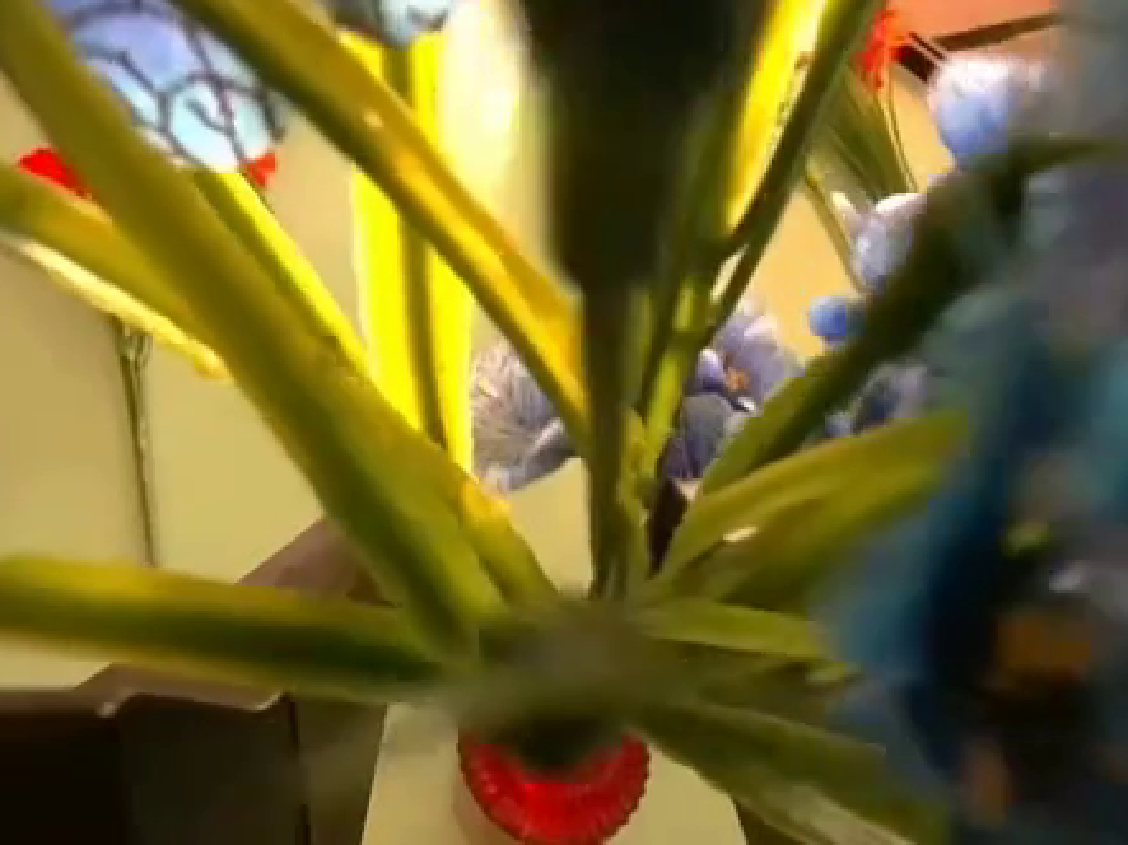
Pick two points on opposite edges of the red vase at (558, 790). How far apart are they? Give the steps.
True size ≈ 5.0 cm
Opposite edges: (469, 789), (642, 792)
Size in pixels = sqrt((642 - 469)^2 + (792 - 789)^2) = 173 px
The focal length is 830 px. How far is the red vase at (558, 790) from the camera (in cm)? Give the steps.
Depth = focal length * true size / size in pixels = 830 * 5.0 / 173 = 24.0 cm
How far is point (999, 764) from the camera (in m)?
0.05
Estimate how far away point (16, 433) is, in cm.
41.0
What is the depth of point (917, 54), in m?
0.61
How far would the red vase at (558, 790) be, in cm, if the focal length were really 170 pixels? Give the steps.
Depth = focal length * true size / size in pixels = 170 * 5.0 / 173 = 4.9 cm
